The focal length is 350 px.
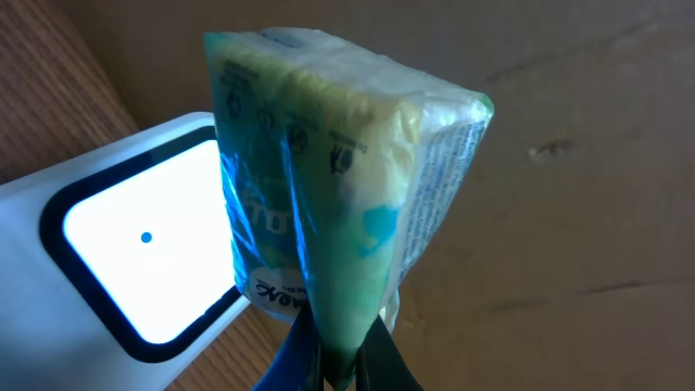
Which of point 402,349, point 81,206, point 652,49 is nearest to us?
point 81,206

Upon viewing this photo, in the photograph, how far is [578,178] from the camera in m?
0.191

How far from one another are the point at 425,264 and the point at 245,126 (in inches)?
7.59

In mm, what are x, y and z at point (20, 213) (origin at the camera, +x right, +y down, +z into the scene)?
(-100, 6, 107)

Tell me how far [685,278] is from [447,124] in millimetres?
228

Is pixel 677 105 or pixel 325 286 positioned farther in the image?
pixel 677 105

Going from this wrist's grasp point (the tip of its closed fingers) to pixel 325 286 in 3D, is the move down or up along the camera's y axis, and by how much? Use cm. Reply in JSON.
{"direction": "up", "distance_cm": 1.7}

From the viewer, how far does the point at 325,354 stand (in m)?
0.076

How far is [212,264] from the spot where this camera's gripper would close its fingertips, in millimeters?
80

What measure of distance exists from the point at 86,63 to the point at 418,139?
9.15 inches

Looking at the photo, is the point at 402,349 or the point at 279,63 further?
the point at 402,349

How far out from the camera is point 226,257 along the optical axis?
0.158 meters

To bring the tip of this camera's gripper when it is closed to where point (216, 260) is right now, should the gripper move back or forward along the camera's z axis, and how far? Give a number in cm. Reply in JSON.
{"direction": "forward", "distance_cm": 5.9}

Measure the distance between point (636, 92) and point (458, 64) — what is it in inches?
3.33

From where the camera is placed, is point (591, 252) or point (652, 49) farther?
point (591, 252)

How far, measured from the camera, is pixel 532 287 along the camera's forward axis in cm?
22.6

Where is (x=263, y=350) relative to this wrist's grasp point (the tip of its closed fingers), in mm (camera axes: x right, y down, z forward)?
(-62, 84, 173)

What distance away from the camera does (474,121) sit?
7.2cm

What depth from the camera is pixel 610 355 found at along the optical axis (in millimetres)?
232

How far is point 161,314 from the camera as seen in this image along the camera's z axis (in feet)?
0.437

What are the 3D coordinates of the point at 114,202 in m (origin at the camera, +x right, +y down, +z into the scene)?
(-0.083, 0.003, 0.127)

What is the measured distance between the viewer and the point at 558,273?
217mm

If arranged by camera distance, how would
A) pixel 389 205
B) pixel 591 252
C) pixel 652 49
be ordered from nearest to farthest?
pixel 389 205, pixel 652 49, pixel 591 252

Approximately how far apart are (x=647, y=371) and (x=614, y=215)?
12.2cm

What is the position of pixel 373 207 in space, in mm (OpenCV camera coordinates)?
(5, 2, 61)

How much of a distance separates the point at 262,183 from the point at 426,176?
0.113 ft

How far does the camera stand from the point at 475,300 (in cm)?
24.0
